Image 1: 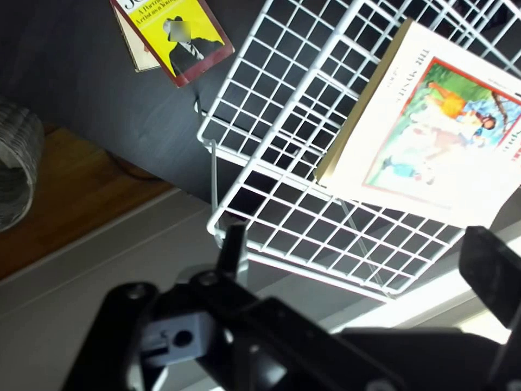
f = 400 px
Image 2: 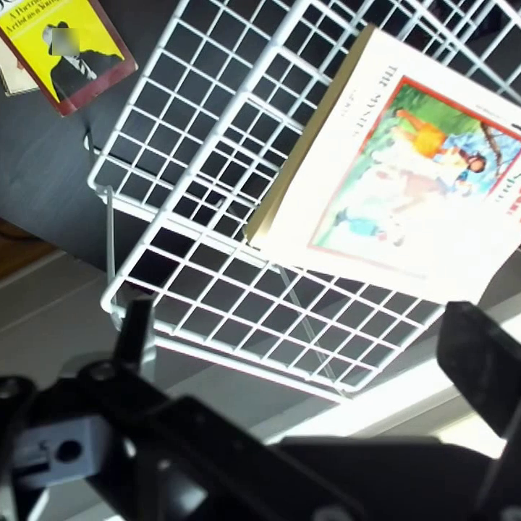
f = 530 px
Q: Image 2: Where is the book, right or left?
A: Right.
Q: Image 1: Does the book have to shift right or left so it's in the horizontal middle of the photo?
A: Left.
